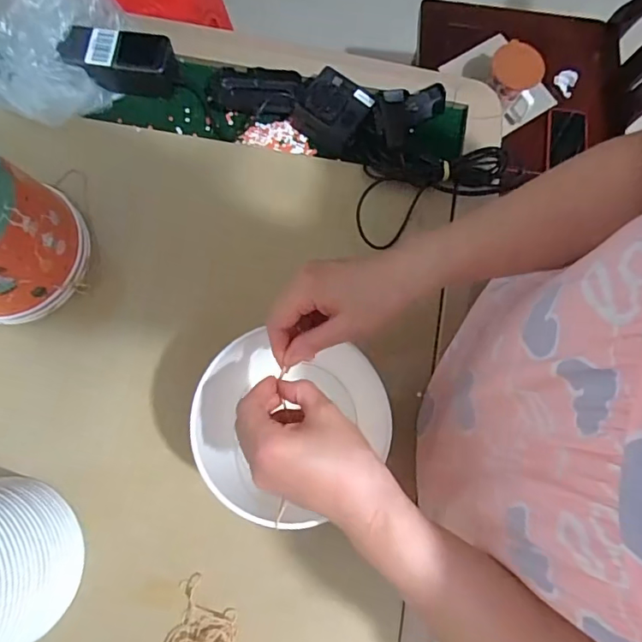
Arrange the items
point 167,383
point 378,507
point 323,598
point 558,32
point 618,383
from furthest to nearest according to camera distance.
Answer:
point 558,32 → point 167,383 → point 323,598 → point 378,507 → point 618,383

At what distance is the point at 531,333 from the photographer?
1.079ft

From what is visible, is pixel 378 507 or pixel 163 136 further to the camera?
pixel 163 136

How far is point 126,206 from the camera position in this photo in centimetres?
62.3

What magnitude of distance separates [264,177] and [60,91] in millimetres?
255

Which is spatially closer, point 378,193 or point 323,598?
point 323,598

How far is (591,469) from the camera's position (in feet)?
0.854

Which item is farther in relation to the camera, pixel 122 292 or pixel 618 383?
pixel 122 292

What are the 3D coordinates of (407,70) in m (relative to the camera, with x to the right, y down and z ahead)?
(0.108, -0.316, 0.633)

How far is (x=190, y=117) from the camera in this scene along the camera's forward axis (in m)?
0.639

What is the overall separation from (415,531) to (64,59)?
0.638 m

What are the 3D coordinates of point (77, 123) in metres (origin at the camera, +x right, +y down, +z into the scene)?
(-0.293, -0.237, 0.604)

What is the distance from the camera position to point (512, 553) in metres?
0.305

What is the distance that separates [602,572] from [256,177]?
53.4 centimetres

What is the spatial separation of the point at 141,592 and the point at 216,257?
0.380 m

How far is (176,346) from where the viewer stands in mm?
600

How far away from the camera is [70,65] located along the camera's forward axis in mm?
599

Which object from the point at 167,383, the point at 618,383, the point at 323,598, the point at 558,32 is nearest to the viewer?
the point at 618,383

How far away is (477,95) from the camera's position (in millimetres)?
642

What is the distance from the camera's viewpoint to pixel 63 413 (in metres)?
0.556

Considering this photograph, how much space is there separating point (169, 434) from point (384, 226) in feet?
1.140

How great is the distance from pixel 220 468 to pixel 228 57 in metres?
0.524

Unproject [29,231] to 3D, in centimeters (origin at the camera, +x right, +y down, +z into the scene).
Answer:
(-27.8, -8.5, 47.9)
